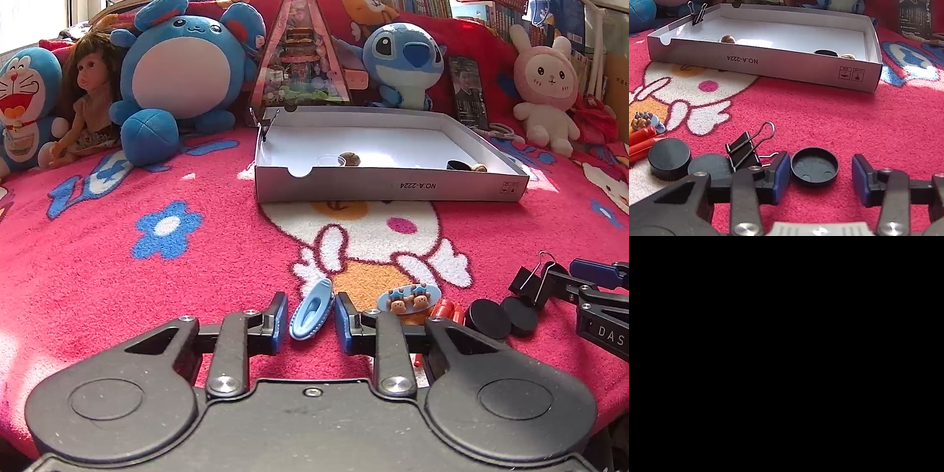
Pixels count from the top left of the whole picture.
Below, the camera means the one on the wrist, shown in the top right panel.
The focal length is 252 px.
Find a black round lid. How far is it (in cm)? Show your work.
Position in the image: (815, 167)
Edges: (813, 187), (815, 147)
Span in pixels = sqrt((815 - 813)^2 + (187 - 147)^2) = 40 px
True span ≈ 2.6 cm
Depth = focal length * true span / span in pixels = 252 * 2.6 / 40 = 16.4 cm
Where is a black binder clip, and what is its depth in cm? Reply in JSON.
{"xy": [746, 150], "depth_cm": 16.2}
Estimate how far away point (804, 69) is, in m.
0.269
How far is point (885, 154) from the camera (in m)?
0.193
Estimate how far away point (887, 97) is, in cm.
27.0
